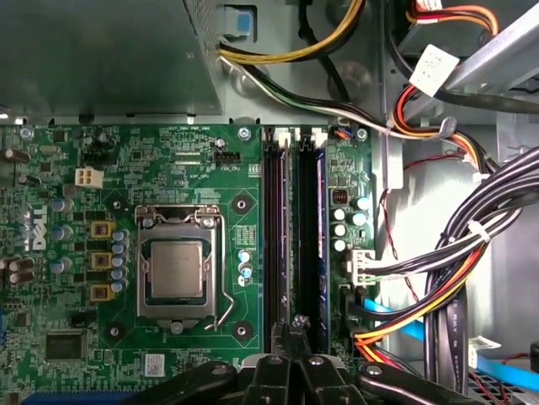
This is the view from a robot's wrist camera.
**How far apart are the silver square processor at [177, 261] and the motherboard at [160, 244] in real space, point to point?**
1.4 cm.

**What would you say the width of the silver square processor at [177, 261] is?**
2.9 cm.

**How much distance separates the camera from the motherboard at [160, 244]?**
19.5 cm.

